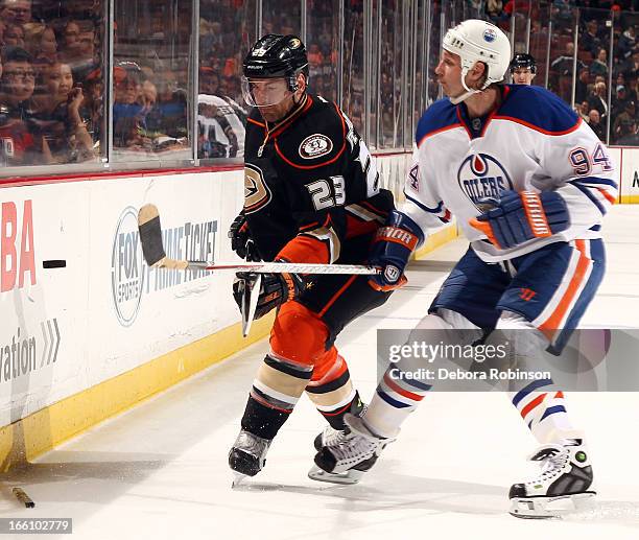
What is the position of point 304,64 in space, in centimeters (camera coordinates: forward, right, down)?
(654, -4, -54)

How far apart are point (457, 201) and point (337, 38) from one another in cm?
997

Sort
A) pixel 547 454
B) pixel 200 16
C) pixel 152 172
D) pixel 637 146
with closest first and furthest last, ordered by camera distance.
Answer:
pixel 547 454 → pixel 152 172 → pixel 200 16 → pixel 637 146

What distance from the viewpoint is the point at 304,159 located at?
21.0 ft

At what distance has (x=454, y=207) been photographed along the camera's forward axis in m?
6.39

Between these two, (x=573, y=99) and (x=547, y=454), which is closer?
(x=547, y=454)

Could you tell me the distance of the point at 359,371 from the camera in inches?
404

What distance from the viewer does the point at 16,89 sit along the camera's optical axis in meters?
7.56

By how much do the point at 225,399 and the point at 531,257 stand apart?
3.07 metres

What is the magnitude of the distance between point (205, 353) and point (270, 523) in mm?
4384

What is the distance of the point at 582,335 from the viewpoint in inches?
453

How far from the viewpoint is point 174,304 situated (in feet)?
31.7

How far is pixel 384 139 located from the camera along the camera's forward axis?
19220mm

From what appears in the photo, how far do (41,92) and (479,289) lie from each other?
6.97ft

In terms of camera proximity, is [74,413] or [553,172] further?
[74,413]

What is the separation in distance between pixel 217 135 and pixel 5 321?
15.8 ft

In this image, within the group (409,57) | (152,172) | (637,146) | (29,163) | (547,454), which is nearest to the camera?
(547,454)

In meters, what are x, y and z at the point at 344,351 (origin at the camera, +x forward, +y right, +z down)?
(11.15, 0.11, 0.36)

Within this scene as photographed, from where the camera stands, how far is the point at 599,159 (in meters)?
6.07

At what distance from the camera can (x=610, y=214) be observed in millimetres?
28645

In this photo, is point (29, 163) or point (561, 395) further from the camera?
point (29, 163)

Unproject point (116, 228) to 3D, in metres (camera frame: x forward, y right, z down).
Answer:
(8.45, -0.69, -0.14)

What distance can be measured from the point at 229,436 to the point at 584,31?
1052 inches
